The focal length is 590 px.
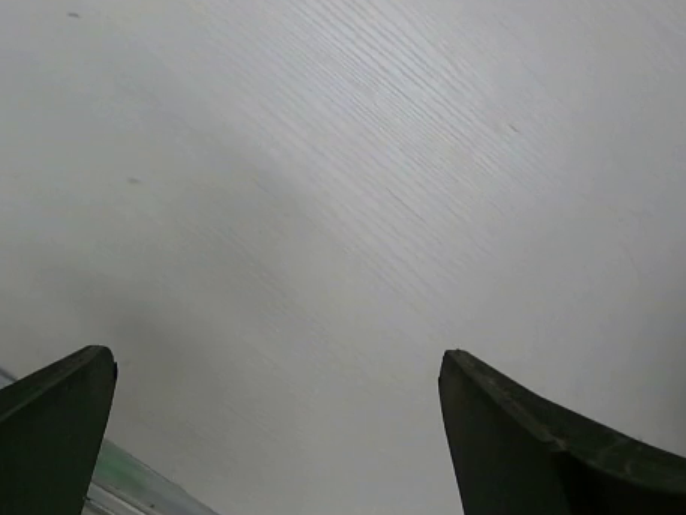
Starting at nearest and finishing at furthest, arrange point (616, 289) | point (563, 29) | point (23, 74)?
1. point (23, 74)
2. point (563, 29)
3. point (616, 289)

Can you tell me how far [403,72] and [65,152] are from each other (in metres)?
0.191

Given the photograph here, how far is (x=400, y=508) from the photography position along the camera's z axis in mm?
374

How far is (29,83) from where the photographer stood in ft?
1.003

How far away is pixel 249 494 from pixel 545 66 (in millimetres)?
309

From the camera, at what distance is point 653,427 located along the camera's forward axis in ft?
1.300

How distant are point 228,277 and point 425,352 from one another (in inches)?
5.03

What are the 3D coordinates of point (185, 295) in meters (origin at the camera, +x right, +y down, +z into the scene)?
(-0.091, 0.022, 0.334)

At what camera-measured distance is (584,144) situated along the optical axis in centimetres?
36.3

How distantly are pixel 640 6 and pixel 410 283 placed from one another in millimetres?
203

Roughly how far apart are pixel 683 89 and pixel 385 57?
180 mm

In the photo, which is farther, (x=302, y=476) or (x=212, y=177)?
(x=302, y=476)

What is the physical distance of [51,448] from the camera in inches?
4.20

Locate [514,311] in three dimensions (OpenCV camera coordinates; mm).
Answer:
(104, 34, 369)

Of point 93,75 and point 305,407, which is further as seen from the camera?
point 305,407

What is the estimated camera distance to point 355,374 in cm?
35.7

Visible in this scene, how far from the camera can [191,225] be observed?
32.9 centimetres

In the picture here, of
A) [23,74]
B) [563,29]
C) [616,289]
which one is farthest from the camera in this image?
[616,289]

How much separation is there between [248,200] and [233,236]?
22 millimetres

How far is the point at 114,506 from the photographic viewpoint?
0.347 m

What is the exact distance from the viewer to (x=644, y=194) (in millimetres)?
373

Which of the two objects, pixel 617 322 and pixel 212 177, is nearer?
pixel 212 177

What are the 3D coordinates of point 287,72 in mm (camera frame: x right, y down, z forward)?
(-31, -101, 328)
